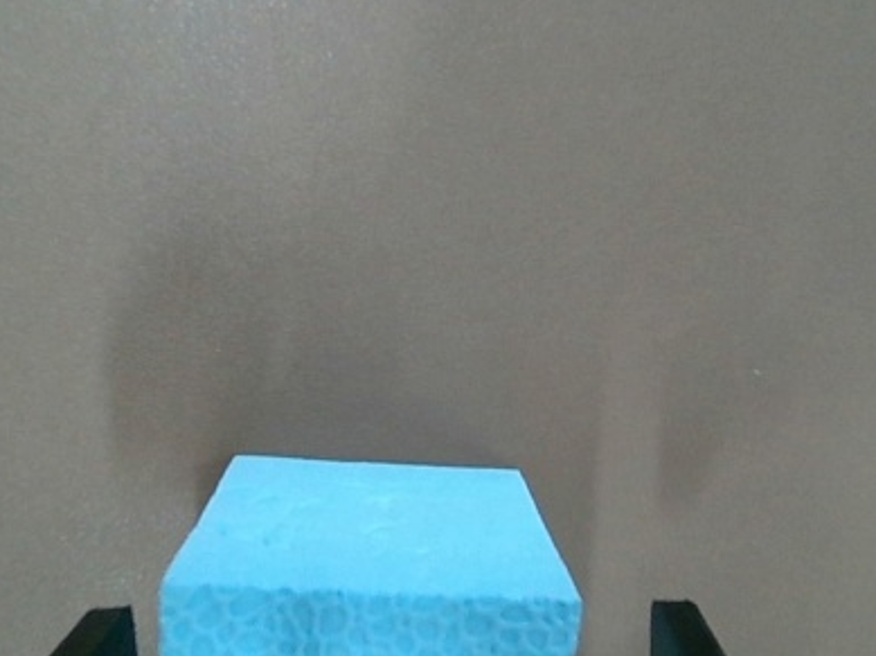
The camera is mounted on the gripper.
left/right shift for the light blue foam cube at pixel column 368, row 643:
Left 1 millimetre
